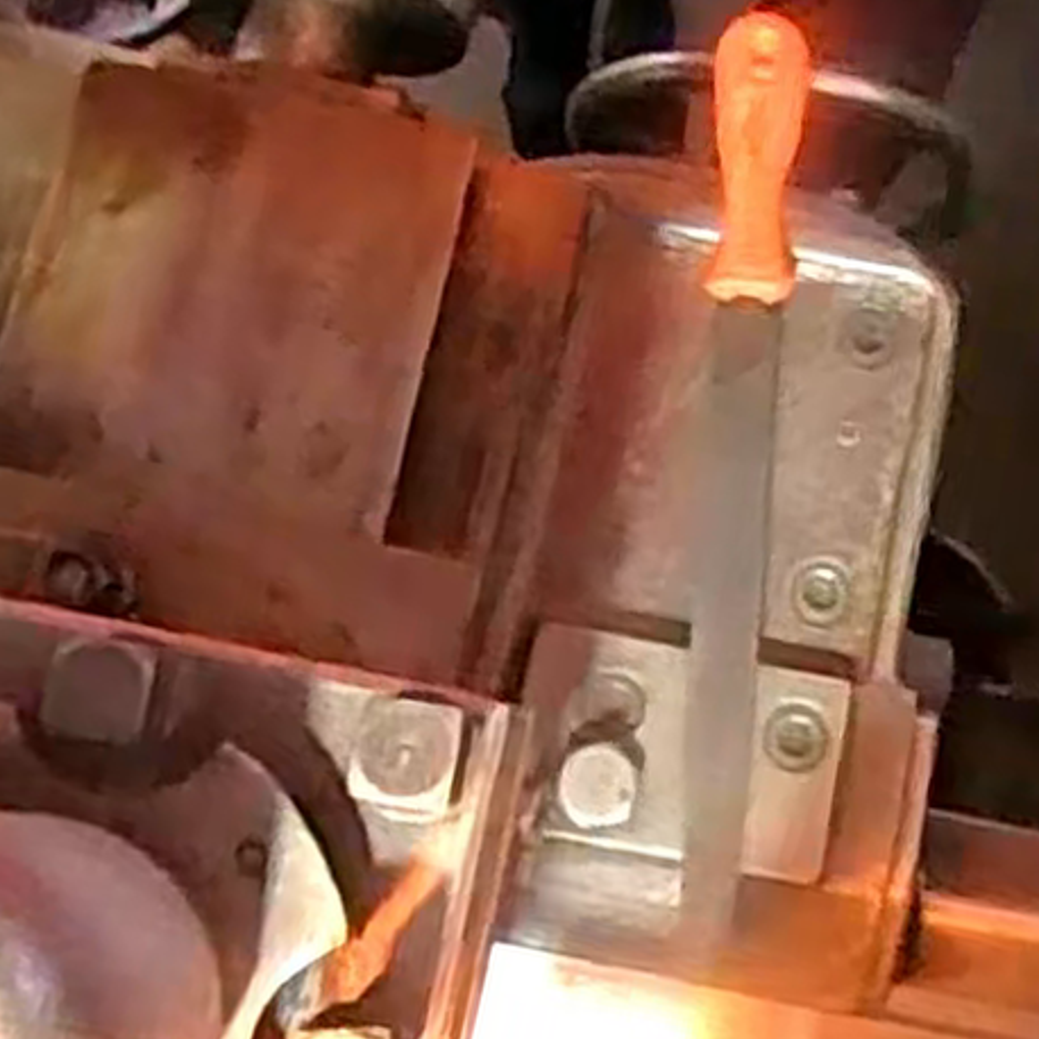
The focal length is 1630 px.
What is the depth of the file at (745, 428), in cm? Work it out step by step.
Edges: (764, 7), (721, 946)
Physical span ≈ 29.0 cm
Span in the image = √((764 - 721)² + (946 - 7)²) = 940 px
Depth = focal length · physical span / span in the image = 1630 · 29.0 / 940 = 50.3 cm
